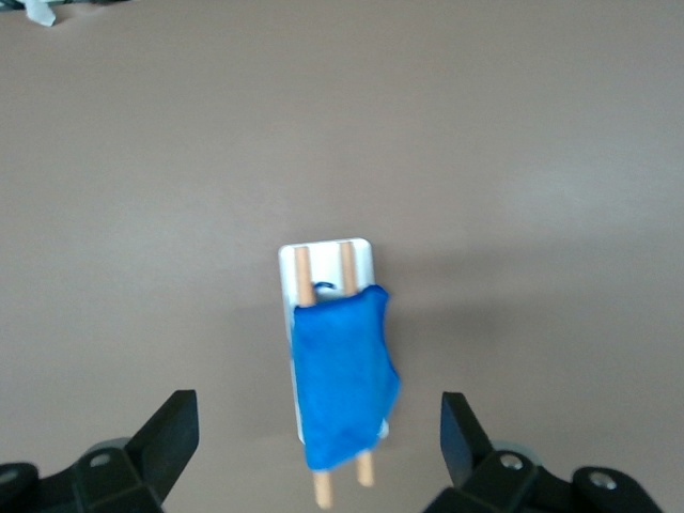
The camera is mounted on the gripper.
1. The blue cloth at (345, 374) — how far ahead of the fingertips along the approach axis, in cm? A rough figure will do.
21 cm.
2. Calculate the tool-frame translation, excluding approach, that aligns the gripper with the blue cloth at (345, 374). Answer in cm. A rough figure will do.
Right by 1 cm and down by 6 cm.
